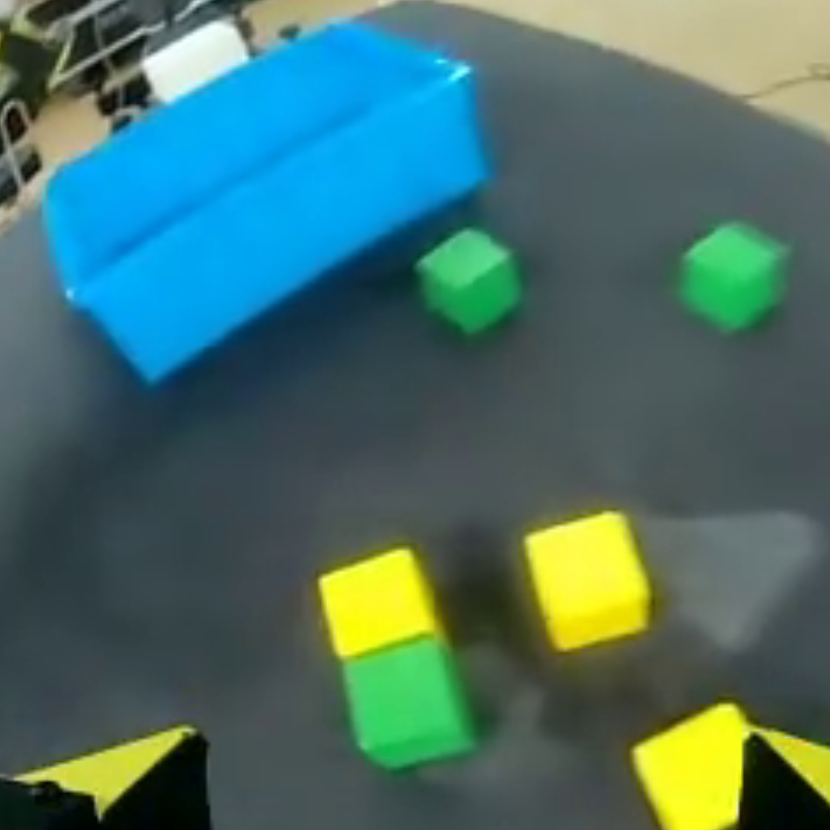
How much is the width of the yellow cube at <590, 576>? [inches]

~1.3 inches

